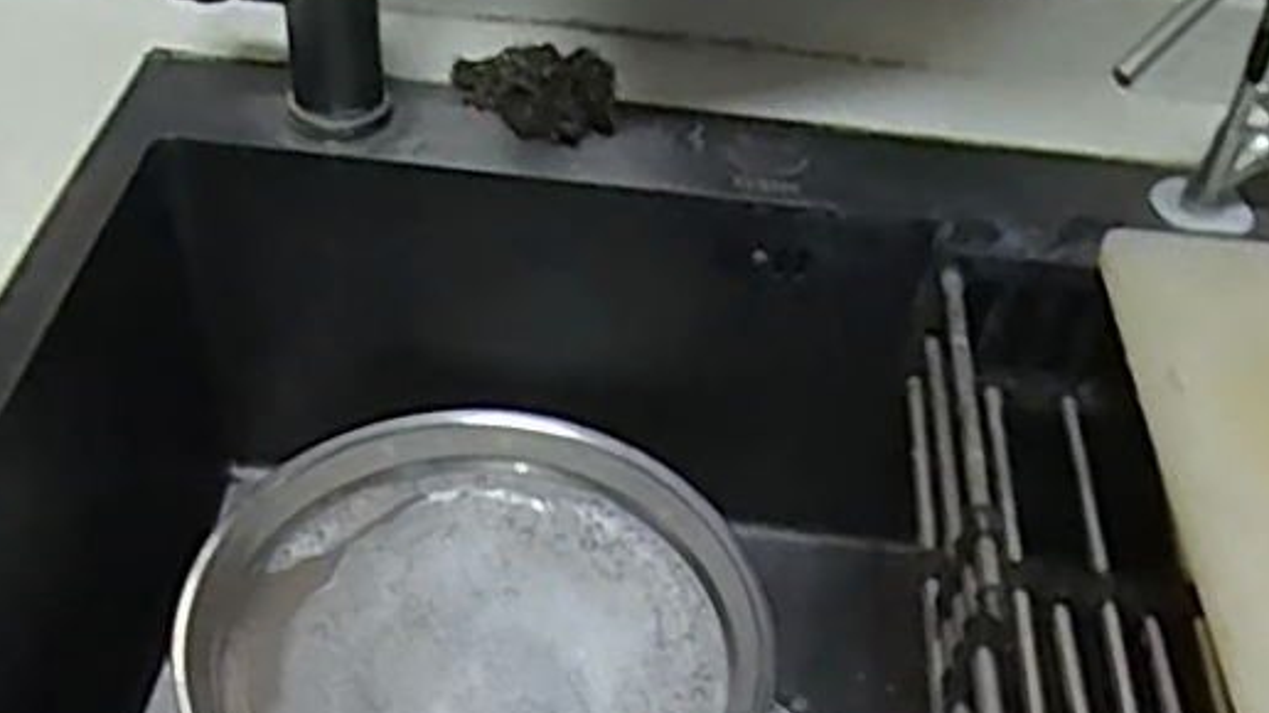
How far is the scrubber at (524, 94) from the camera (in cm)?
65.0
